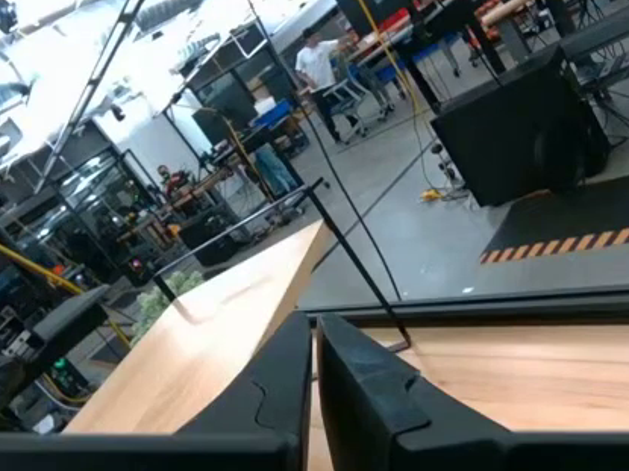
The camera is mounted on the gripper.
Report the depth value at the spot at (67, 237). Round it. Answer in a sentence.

The depth is 4.5 meters.

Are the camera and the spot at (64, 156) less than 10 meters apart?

yes

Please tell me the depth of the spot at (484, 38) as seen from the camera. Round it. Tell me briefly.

Close to 2.6 meters.

